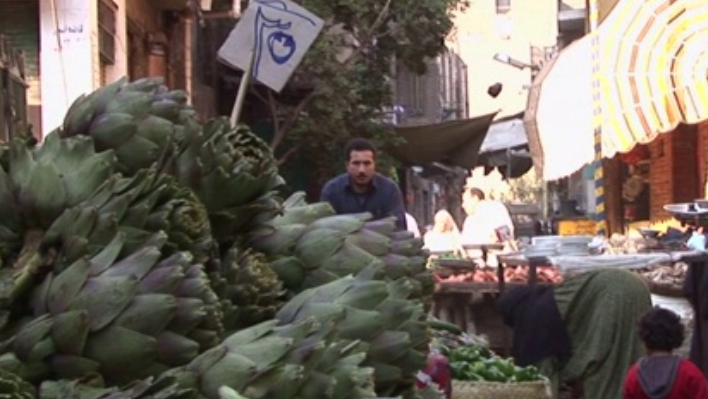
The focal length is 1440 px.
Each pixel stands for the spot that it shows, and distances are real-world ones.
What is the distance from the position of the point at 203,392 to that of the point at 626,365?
7382 millimetres

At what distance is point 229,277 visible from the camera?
7.36 ft

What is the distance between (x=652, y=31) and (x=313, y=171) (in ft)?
31.4

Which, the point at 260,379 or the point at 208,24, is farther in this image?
the point at 208,24

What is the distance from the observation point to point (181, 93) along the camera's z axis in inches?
98.3

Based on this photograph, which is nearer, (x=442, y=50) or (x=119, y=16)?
(x=119, y=16)

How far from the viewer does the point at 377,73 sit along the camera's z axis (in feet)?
82.2

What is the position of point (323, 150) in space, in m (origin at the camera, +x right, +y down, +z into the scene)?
(-0.50, -0.82, 24.05)

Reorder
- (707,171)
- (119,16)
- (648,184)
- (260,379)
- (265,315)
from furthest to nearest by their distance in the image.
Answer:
1. (648,184)
2. (707,171)
3. (119,16)
4. (265,315)
5. (260,379)

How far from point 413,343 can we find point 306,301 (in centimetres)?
21

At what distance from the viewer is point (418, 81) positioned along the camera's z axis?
43519 mm

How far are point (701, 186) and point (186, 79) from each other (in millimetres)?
7179

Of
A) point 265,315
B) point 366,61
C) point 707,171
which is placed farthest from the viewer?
point 366,61

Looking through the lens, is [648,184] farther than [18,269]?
Yes

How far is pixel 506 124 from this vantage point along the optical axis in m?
28.1

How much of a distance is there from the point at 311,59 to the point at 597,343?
14602 millimetres

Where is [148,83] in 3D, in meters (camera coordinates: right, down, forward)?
(-0.35, -0.20, 2.46)

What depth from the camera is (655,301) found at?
413 inches

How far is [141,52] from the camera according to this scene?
56.8 ft

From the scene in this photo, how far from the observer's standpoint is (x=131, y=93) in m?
2.37

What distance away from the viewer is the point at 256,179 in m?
2.39

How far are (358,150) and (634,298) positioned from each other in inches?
133

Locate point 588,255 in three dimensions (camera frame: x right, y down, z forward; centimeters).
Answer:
(166, 40, 1015)
